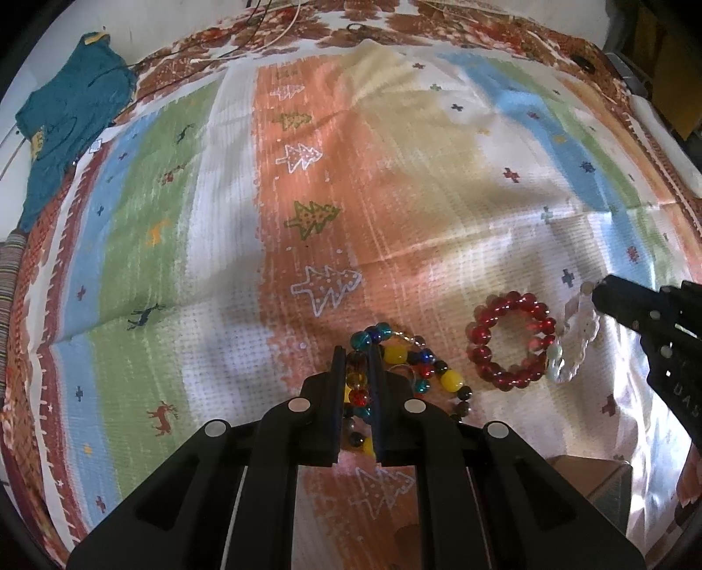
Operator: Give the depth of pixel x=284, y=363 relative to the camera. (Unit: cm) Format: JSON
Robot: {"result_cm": 15.4}
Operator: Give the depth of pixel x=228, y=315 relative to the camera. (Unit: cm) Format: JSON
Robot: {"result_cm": 15.4}
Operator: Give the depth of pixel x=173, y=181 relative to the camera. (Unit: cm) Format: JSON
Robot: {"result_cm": 21.5}
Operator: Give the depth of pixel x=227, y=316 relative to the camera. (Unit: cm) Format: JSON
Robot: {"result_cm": 15.4}
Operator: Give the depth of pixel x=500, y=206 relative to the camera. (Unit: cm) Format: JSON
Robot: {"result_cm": 18.7}
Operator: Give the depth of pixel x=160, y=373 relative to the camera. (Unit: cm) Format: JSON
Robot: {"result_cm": 14.4}
